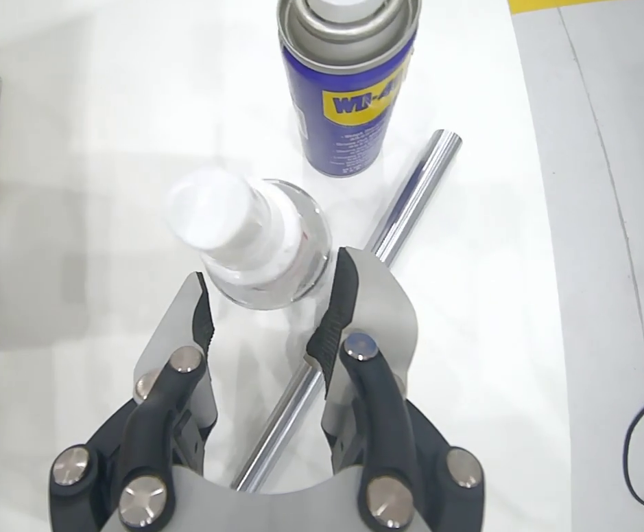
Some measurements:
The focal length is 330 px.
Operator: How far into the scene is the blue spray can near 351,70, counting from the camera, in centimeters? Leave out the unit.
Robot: 9.9
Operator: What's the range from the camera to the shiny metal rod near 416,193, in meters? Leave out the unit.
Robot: 0.182
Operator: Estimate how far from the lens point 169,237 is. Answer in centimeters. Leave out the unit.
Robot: 19.8
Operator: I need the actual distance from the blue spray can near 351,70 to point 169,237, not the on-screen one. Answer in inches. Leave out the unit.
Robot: 5.9
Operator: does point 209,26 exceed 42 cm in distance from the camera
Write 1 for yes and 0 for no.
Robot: 0
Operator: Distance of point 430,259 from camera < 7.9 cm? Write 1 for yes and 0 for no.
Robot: 0
